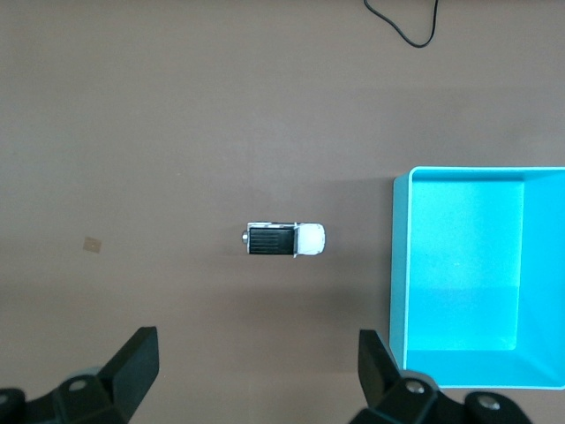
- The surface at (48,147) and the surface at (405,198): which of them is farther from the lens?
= surface at (48,147)
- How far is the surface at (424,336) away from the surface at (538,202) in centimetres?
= 28.8
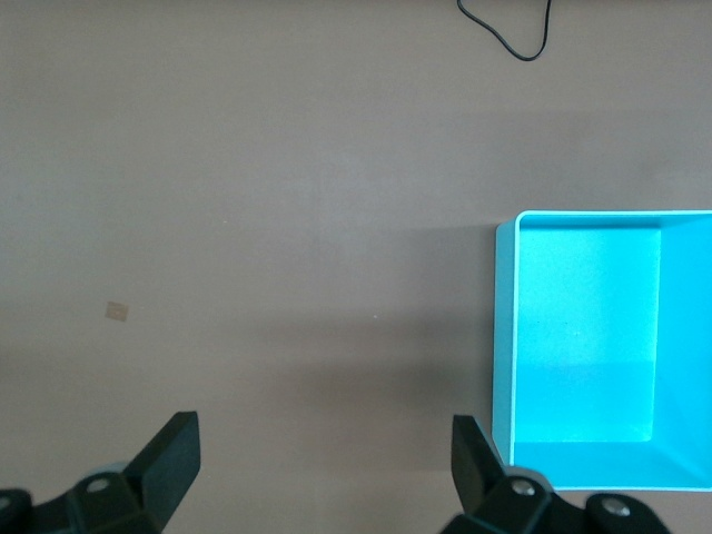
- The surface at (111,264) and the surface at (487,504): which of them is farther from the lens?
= surface at (111,264)
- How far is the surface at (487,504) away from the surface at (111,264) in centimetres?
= 61.0
